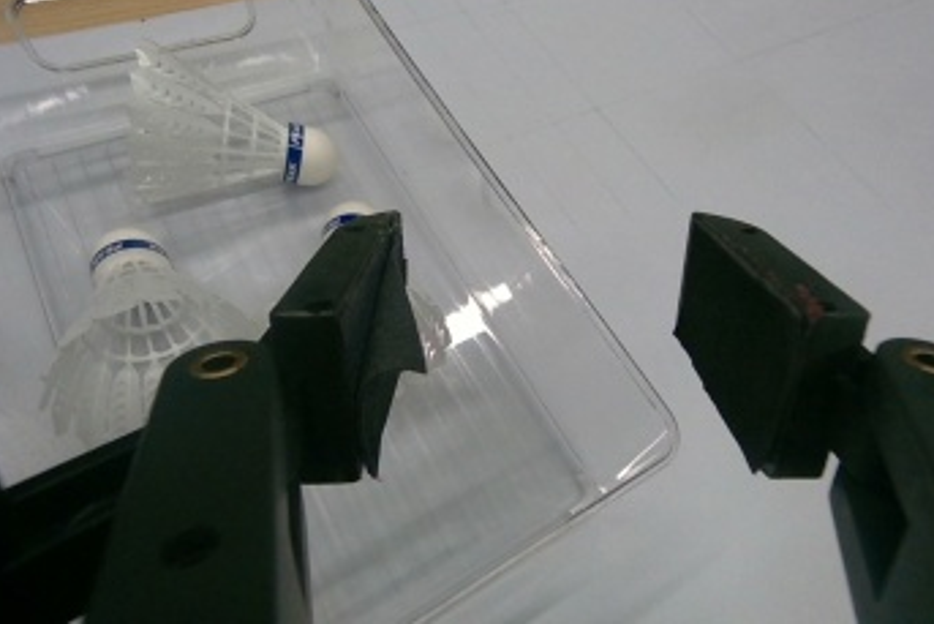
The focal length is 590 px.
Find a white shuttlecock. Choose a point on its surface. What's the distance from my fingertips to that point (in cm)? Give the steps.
Where the fingertips would meet: pixel (541, 272), depth ≈ 10.8 cm
White shuttlecock: pixel (156, 317), depth ≈ 22.1 cm
Forward = object depth − fingertip depth = 22.1 − 10.8 = 11.3 cm
Right of the fingertips ≈ -14.0 cm
Down from the fingertips ≈ 1.2 cm
Total distance = √(forward² + right² + down²) = √(11.3² + (-14.0)² + 1.2²) = 18.0 cm
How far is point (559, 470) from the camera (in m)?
0.23
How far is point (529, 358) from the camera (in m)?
0.25
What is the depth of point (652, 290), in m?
0.28
